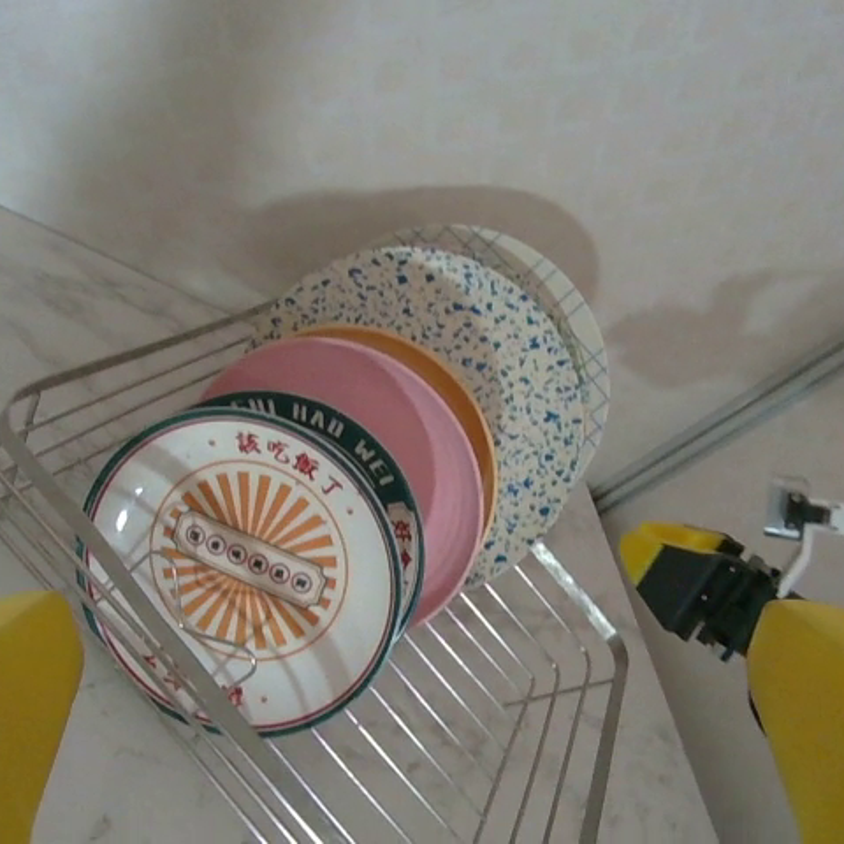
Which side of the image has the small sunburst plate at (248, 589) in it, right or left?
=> left
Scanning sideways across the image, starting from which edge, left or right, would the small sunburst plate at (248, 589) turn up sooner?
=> left
